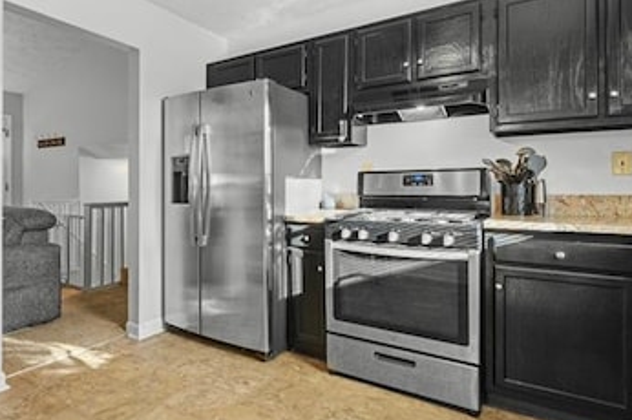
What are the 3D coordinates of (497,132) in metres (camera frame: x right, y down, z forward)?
(0.99, -0.46, 2.82)

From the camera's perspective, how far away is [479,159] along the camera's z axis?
3048mm

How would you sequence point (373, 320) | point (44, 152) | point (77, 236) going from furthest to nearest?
1. point (44, 152)
2. point (77, 236)
3. point (373, 320)

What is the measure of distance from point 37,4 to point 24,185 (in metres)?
4.34

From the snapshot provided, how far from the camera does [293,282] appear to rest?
3001 mm

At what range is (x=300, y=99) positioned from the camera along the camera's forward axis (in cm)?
319

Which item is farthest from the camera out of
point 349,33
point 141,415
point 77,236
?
point 77,236

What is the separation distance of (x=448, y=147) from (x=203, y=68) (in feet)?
6.78

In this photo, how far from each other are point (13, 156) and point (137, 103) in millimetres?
4079

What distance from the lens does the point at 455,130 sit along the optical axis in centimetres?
311

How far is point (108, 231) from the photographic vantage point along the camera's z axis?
14.8 ft

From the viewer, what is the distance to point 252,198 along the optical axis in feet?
9.39

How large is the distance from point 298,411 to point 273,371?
50 cm

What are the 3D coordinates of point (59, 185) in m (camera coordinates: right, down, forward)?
(-3.37, -0.32, 5.26)

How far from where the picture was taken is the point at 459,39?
281 cm

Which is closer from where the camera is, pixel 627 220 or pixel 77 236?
pixel 627 220

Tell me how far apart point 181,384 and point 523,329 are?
1741 millimetres

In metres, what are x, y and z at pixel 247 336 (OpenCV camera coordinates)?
(-0.48, 0.82, 2.91)

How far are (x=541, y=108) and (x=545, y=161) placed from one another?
0.37 meters

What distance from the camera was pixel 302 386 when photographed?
2.57m

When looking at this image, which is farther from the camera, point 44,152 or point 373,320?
point 44,152

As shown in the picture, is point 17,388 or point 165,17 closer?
point 17,388

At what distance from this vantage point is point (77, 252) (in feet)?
15.0
